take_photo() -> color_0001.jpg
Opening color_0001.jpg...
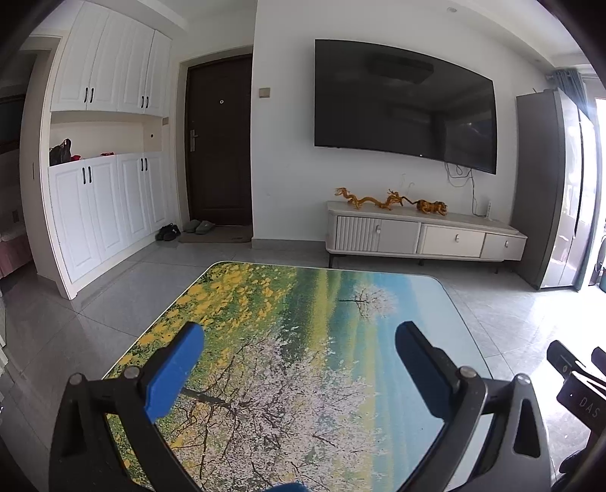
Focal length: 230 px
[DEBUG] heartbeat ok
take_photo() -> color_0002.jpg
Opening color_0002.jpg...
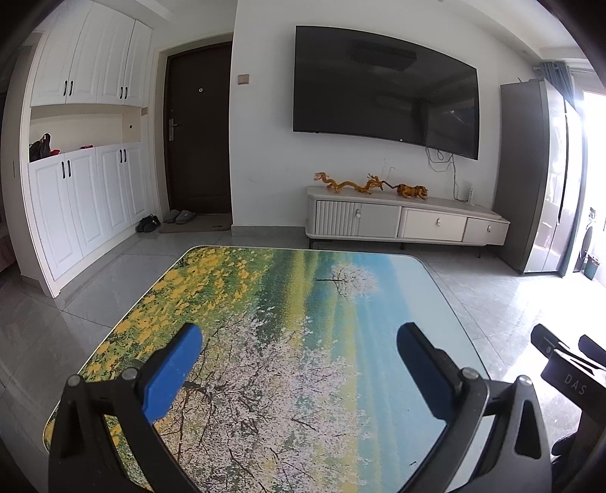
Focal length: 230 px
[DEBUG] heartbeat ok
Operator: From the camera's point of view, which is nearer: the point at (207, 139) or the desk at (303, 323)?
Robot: The desk at (303, 323).
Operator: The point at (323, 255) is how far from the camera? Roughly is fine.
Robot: Approximately 0.54 m.
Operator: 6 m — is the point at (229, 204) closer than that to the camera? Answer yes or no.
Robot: Yes.
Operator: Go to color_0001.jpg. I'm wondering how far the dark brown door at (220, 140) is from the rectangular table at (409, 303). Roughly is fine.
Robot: Approximately 2.44 m.
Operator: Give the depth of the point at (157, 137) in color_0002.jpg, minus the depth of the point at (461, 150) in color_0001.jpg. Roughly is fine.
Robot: 0.55 m.
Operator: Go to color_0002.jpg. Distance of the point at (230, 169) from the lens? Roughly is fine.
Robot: Approximately 1.66 m.
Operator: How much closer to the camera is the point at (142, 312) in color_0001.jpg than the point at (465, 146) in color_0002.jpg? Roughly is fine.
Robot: 0.32 m.
